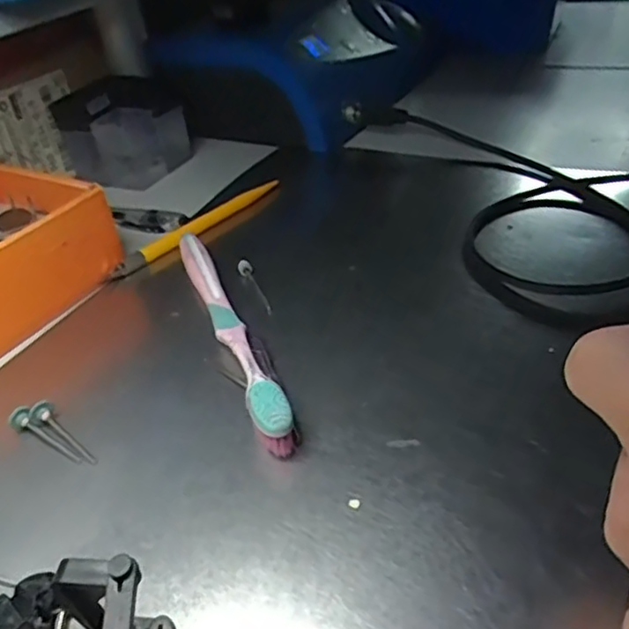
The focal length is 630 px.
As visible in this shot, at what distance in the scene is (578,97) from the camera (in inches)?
20.86

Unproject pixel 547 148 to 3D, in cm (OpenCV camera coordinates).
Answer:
(20.9, -14.9, 56.3)

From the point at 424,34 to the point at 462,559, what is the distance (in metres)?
0.52

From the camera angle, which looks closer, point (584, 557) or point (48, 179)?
point (584, 557)

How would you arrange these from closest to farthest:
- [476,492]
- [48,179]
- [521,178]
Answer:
[476,492], [48,179], [521,178]

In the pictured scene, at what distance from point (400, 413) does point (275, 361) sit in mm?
63

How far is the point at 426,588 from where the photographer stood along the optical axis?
18.9 centimetres

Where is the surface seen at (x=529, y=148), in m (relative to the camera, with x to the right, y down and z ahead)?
(0.195, -0.151, 0.571)

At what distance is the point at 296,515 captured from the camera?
220 millimetres

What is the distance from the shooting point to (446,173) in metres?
0.44

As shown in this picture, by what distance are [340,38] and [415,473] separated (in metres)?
0.40

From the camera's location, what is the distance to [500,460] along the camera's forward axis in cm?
22.3

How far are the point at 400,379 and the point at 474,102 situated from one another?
0.39m

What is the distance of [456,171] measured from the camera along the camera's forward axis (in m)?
0.44

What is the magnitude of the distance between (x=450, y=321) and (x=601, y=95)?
345 mm

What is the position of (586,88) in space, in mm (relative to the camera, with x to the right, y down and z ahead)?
(230, -191, 531)

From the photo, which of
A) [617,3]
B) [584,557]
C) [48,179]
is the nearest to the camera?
[584,557]

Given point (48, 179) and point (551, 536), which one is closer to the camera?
point (551, 536)

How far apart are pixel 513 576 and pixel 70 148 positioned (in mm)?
420

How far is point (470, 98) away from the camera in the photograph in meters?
0.57

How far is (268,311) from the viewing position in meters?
0.32

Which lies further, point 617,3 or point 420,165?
point 617,3

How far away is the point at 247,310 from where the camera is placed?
0.32 m
